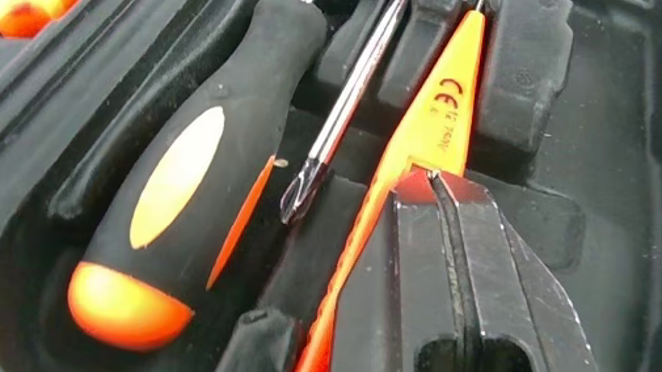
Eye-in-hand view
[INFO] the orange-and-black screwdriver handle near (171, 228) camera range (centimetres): 9
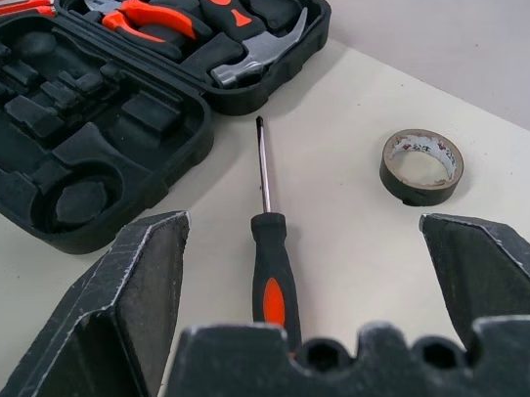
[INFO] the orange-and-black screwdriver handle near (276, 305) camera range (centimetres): 20
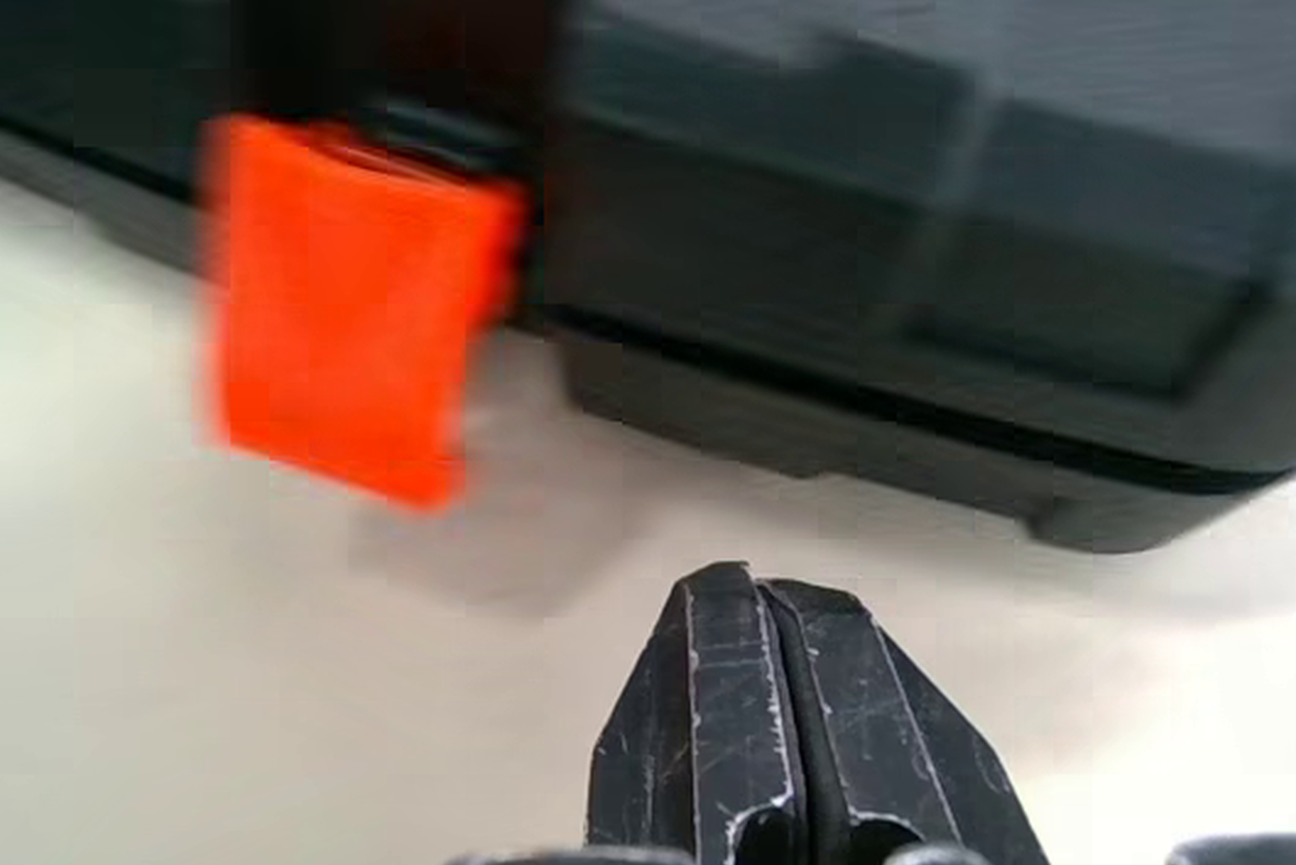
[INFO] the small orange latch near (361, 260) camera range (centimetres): 10
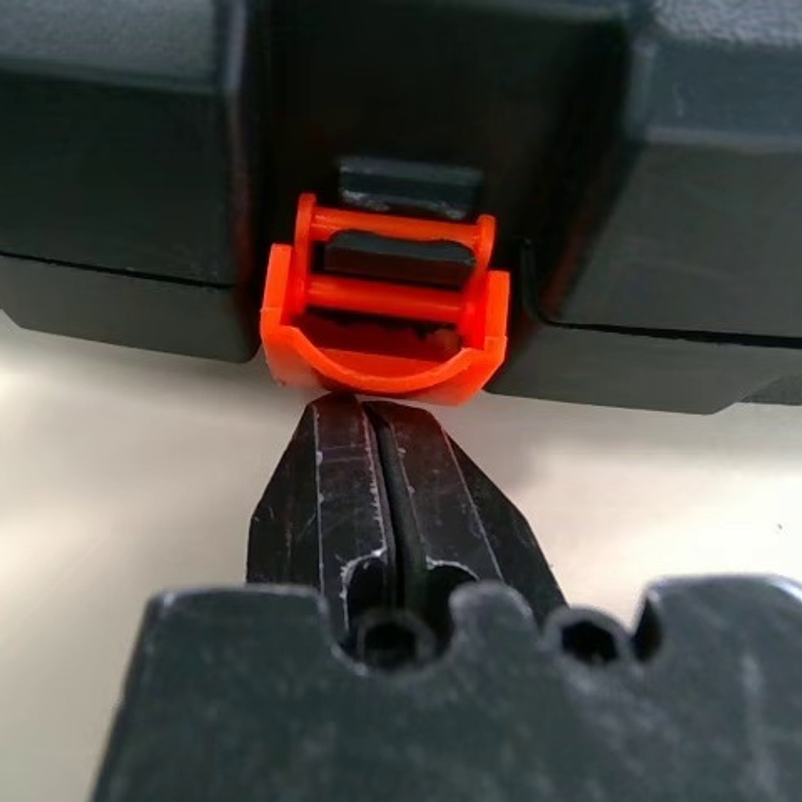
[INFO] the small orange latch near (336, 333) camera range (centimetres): 8
